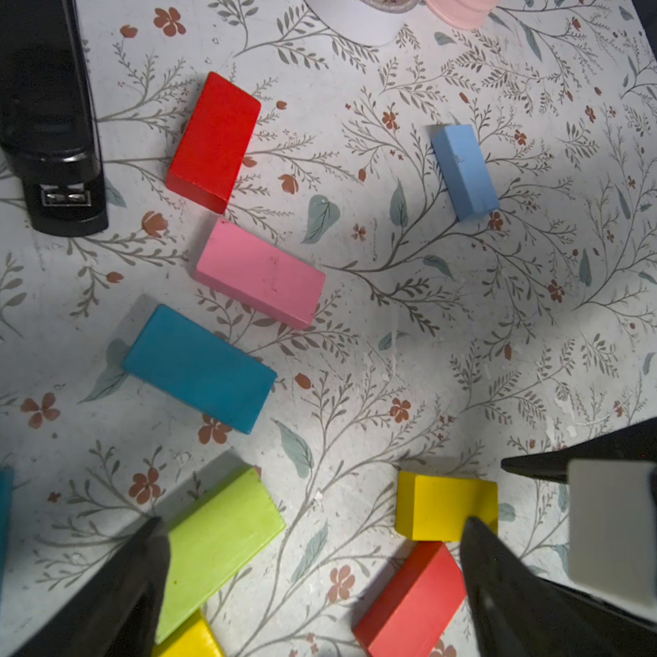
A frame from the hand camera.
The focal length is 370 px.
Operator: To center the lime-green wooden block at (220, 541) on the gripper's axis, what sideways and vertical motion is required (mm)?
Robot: Left 38 mm / down 52 mm
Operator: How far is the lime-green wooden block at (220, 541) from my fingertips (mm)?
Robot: Approx. 73 mm
